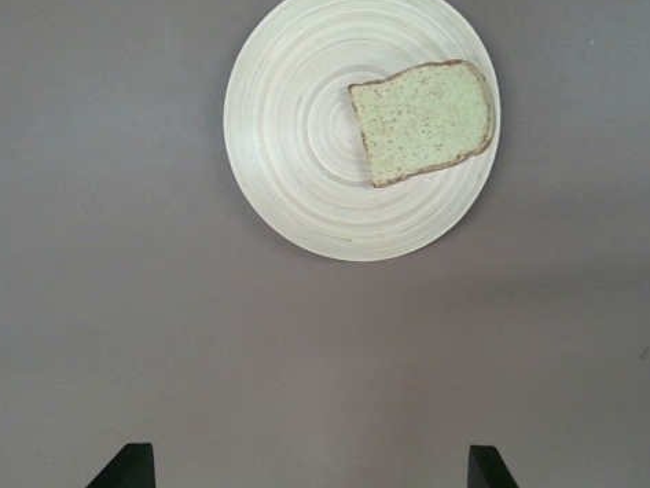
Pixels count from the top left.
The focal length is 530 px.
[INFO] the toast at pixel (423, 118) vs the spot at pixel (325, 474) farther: The spot at pixel (325, 474).
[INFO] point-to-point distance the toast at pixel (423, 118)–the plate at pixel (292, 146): 152 millimetres.
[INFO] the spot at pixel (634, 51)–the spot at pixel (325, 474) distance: 639 millimetres.
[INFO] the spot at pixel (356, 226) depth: 625 millimetres.
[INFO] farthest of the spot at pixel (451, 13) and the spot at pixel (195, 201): The spot at pixel (195, 201).
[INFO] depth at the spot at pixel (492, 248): 637 millimetres.
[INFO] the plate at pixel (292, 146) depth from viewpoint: 620 millimetres.
